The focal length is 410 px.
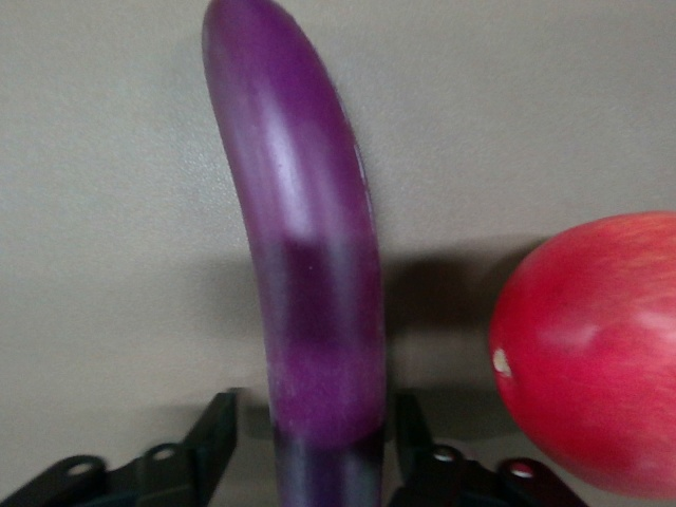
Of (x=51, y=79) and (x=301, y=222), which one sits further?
(x=51, y=79)

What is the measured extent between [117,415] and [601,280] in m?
0.171

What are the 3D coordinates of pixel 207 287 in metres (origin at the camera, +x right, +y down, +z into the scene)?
(-0.050, 0.011, 0.154)

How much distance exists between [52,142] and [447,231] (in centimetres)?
14.9

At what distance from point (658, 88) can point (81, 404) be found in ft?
0.807

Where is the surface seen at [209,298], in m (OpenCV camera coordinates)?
(-0.050, 0.015, 0.154)

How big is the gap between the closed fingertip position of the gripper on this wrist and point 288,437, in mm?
38

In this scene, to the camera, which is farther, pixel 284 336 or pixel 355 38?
pixel 355 38

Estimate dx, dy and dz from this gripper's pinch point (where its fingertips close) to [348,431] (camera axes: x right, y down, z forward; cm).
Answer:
(1.2, -1.0, -4.0)

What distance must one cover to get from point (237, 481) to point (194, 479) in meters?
0.054

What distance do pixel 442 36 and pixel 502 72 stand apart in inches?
0.99

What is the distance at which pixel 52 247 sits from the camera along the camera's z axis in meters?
0.152

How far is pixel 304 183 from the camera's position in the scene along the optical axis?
0.377ft

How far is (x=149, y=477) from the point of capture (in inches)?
3.96

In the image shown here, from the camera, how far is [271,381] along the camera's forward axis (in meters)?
0.129

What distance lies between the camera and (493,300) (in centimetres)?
15.4

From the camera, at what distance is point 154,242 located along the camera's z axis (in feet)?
0.498

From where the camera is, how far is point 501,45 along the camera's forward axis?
146 millimetres

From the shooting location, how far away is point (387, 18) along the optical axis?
0.475 feet

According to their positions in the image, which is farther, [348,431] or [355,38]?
[355,38]

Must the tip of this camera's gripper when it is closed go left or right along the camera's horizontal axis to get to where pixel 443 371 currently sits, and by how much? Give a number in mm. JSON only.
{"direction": "right", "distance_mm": 50}

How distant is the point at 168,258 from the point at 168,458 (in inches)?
2.80

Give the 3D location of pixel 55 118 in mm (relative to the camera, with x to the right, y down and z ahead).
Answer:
(-104, -51, 148)

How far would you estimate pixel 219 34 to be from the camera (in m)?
0.115
